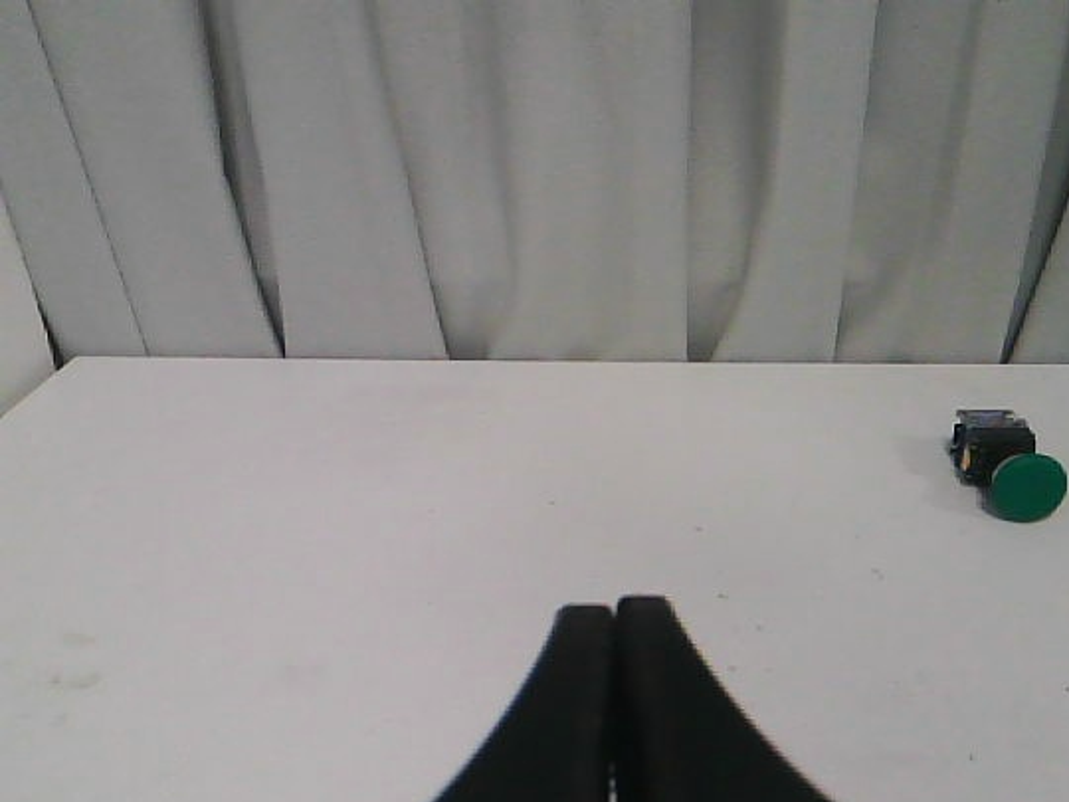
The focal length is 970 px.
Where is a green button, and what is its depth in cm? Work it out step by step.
Pixel: (1032, 484)
Opposite edges: (990, 488), (1066, 488)
Apparent size = 1066 − 990 = 76 px
Actual size ≈ 3.8 cm
Depth = focal length × actual size / apparent size = 970 × 3.8 / 76 = 48.5 cm
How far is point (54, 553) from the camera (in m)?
0.491
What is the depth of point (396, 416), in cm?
61.9
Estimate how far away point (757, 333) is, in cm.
67.1
